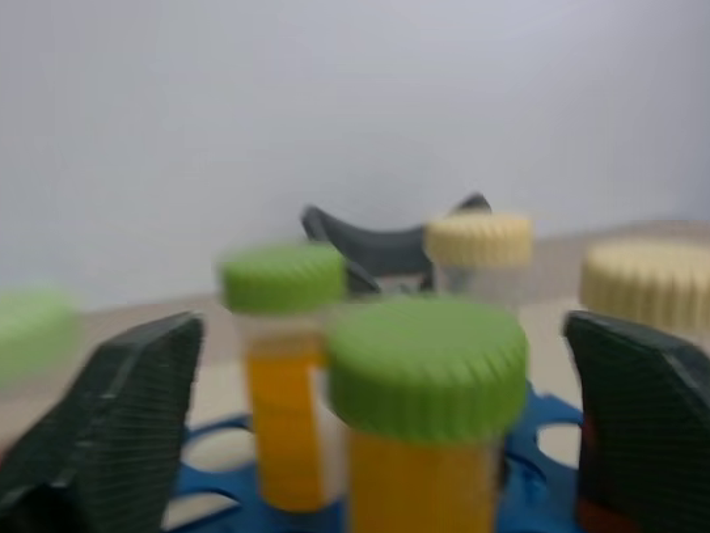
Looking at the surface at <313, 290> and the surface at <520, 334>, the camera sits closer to the surface at <520, 334>.
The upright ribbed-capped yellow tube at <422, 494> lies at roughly 9.0 centimeters from the camera.
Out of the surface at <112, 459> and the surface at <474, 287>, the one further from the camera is the surface at <474, 287>.
